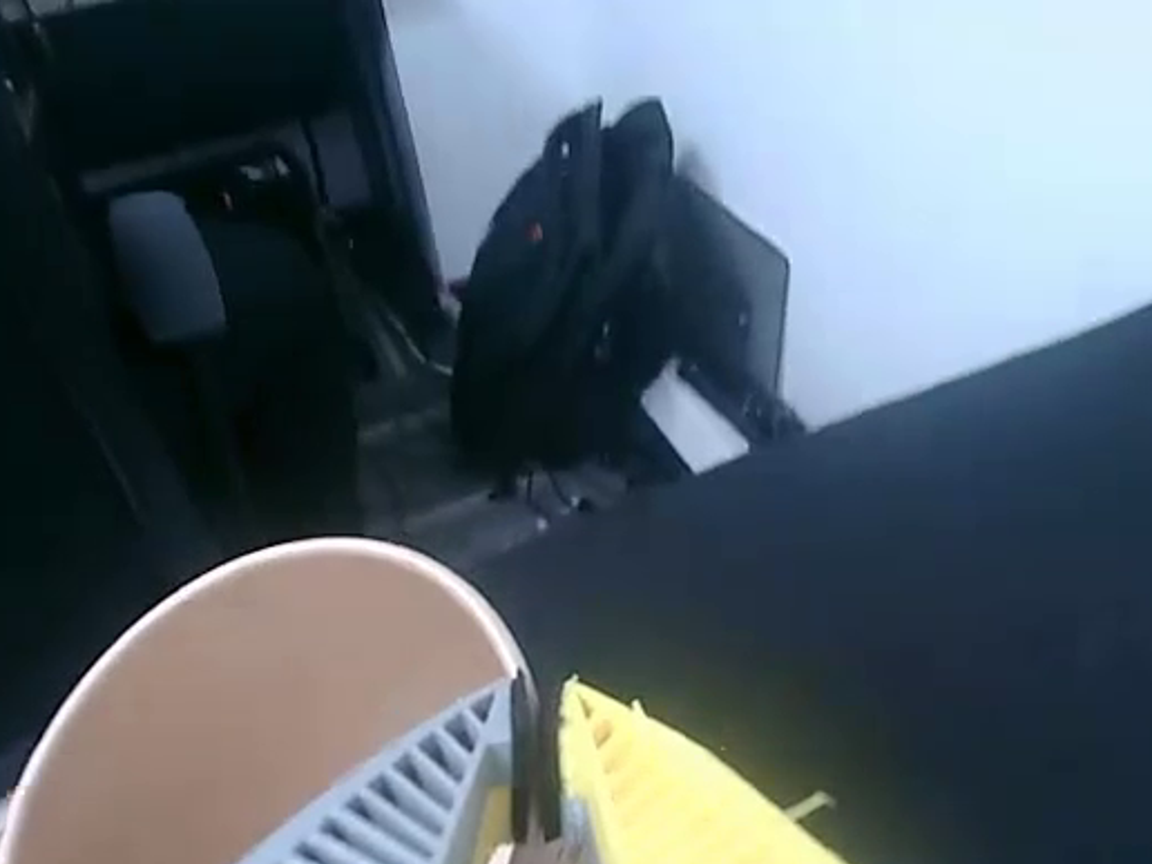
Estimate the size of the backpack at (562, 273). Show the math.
True size ~ 51.8 cm
Edge pixels: (558, 462), (566, 118)
Size in the image = sqrt((566 - 558)**2 + (462 - 118)**2) = 344 px
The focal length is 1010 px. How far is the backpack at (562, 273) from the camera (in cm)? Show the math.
Depth = focal length * true size / size in the image = 1010 * 51.8 / 344 = 152.1 cm
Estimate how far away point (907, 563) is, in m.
0.456
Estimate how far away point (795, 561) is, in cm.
46.3
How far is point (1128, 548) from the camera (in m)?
0.450
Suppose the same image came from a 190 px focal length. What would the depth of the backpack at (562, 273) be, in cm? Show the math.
Depth = focal length * true size / size in the image = 190 * 51.8 / 344 = 28.6 cm
